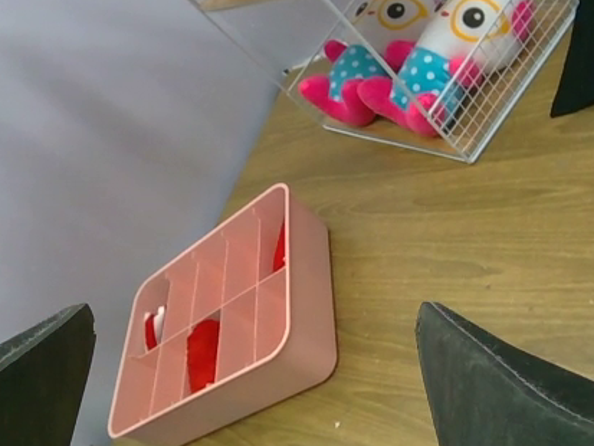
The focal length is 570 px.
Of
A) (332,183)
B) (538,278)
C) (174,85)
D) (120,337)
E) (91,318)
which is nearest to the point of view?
(91,318)

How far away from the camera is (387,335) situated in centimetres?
54.5

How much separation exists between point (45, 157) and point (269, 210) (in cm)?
36.5

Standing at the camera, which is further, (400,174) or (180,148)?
(180,148)

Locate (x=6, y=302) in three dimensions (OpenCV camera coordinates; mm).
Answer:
(-408, 112, 770)

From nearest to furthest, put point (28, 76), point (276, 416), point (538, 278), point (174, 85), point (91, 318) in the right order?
point (91, 318), point (538, 278), point (276, 416), point (28, 76), point (174, 85)

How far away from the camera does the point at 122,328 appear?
875mm

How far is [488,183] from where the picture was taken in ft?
1.826

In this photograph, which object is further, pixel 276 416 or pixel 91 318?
pixel 276 416

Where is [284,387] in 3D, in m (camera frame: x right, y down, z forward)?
(-0.014, 0.168, 0.569)

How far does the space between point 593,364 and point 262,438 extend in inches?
13.28

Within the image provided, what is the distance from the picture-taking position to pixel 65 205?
2.711 ft

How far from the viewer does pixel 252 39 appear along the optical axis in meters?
1.038

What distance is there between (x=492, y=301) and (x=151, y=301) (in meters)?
0.488

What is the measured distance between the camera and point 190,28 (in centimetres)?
97.0

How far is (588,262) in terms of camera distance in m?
0.441

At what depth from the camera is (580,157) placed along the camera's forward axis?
19.60 inches

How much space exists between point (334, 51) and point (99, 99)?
14.64 inches

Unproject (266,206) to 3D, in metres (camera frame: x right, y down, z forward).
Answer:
(-0.037, -0.020, 0.687)

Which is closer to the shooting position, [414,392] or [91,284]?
[414,392]

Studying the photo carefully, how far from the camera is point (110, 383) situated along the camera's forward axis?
2.817 feet

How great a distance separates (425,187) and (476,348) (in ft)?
1.719

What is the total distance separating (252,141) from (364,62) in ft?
1.246
